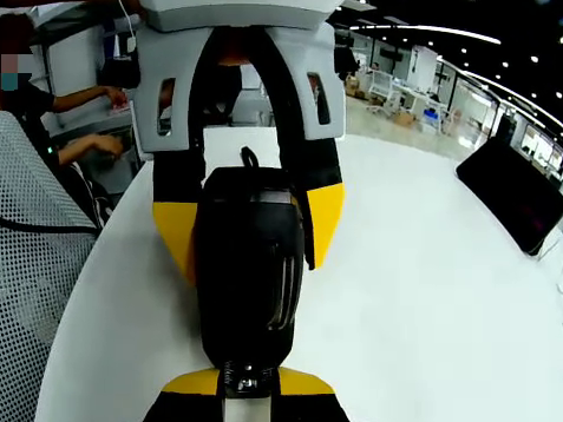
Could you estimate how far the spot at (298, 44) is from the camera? 9.6 cm or so.
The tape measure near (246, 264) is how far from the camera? It's 9.6 cm away.
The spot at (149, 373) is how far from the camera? Close to 10.3 cm.
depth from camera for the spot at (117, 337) It's 11.5 cm away.
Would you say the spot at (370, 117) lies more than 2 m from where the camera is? yes
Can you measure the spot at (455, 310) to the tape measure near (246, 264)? approx 18.5 cm
